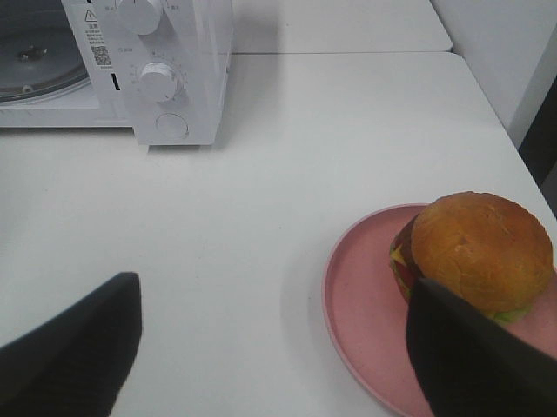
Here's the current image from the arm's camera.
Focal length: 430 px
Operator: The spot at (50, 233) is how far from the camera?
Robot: 17.6 inches
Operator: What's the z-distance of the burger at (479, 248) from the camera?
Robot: 11.7 inches
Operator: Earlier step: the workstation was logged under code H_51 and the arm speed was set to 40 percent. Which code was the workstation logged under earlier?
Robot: The workstation was logged under code H_51.
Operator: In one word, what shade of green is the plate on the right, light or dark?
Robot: Pink
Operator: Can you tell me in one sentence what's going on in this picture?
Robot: A burger sits on a pink plate on a white surface, with an open white microwave behind it and two dark gripper fingers in the foreground.
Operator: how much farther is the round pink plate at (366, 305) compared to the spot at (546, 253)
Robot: 3.2 inches
